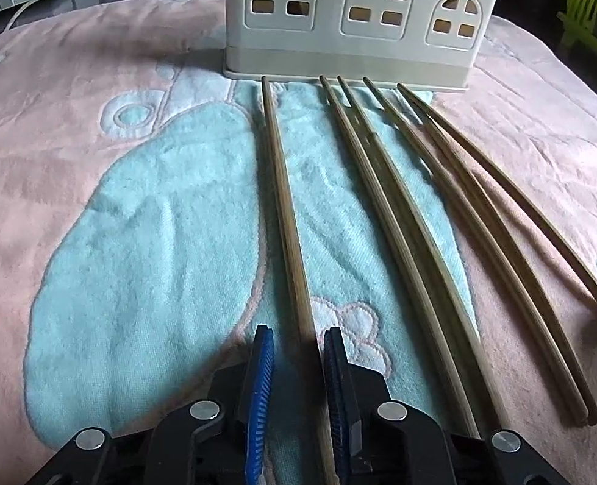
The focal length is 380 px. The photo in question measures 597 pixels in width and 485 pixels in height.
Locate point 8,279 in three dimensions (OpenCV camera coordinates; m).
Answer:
(-0.126, 0.016, 0.127)

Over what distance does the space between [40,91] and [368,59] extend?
24.4cm

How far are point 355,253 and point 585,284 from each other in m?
0.128

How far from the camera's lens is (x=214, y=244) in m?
0.152

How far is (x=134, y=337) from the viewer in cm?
12.3

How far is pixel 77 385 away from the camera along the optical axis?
0.354 feet

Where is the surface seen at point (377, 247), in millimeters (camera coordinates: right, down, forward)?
(34, 2, 159)

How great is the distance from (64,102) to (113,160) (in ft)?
0.301

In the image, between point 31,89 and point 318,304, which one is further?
point 31,89

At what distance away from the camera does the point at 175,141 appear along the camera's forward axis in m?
0.188

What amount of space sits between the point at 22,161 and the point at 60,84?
0.309ft

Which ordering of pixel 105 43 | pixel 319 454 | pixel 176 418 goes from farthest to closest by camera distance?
pixel 105 43
pixel 319 454
pixel 176 418

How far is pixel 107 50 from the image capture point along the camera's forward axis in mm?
262

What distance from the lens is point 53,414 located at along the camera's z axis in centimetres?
10.0

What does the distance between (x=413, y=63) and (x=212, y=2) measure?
0.835 feet

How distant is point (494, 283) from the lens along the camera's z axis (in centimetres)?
15.3

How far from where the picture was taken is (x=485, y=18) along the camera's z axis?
214 mm

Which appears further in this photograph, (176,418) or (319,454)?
(319,454)

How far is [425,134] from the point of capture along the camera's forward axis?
217 mm

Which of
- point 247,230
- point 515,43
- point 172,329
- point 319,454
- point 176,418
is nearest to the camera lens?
point 176,418

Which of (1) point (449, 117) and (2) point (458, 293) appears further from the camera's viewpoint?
(1) point (449, 117)

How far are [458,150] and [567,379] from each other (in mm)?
145

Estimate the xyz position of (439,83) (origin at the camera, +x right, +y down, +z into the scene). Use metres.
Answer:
(0.107, -0.122, 0.255)
